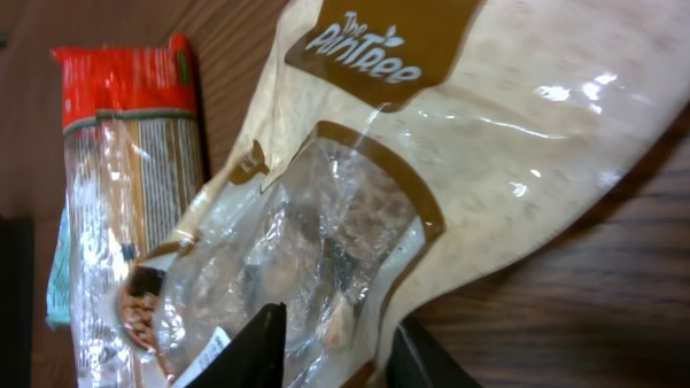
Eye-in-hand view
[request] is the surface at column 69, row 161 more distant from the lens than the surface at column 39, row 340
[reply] nope
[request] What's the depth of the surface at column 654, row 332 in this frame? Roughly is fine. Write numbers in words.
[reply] nine centimetres
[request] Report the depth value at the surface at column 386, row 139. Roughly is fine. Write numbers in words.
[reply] eleven centimetres
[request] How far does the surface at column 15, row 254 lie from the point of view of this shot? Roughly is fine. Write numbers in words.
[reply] forty-eight centimetres
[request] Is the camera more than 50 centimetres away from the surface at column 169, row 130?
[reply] nope
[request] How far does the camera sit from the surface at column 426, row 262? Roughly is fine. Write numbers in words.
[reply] eleven centimetres
